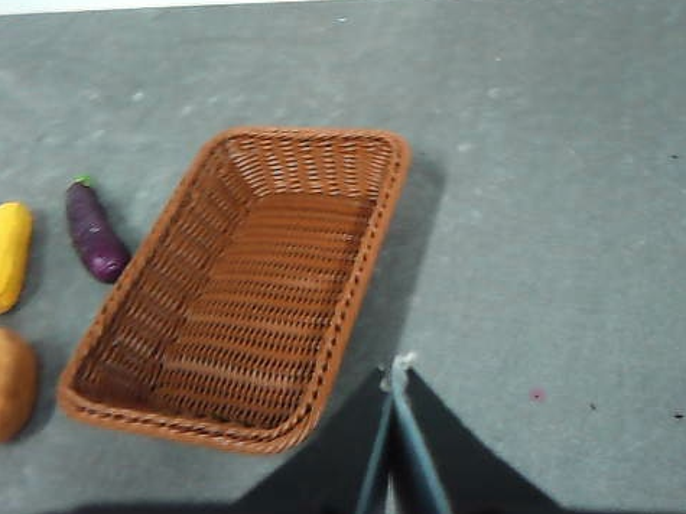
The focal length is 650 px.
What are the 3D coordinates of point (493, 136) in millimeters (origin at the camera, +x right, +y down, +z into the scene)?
(140, -113, 598)

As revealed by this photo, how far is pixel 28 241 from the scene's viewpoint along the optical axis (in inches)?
25.13

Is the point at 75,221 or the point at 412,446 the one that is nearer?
the point at 412,446

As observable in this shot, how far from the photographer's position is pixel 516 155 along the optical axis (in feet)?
1.89

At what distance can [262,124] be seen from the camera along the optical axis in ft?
2.26

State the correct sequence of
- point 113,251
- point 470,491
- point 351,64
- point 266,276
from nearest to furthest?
point 470,491
point 266,276
point 113,251
point 351,64

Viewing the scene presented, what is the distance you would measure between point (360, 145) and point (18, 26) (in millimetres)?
659

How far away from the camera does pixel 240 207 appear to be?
59.7 centimetres

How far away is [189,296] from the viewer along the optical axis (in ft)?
1.78

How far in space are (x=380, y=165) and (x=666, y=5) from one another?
0.38 m

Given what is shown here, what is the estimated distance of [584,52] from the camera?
2.117ft

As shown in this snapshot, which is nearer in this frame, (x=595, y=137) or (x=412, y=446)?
(x=412, y=446)

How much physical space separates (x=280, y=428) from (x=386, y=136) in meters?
0.25

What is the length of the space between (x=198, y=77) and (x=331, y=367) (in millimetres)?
480

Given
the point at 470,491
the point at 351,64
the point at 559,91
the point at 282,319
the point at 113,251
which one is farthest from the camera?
the point at 351,64

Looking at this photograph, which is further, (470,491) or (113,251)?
(113,251)

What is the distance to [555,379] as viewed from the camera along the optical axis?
0.44m

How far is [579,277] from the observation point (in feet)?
1.58

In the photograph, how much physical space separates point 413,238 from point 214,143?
0.639 feet

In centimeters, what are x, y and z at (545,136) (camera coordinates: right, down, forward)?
(18.5, -11.1, 58.2)

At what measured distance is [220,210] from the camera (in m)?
0.58

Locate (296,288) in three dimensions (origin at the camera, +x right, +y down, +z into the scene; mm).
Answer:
(-37, 25, 523)

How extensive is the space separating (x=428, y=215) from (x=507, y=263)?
0.09 metres
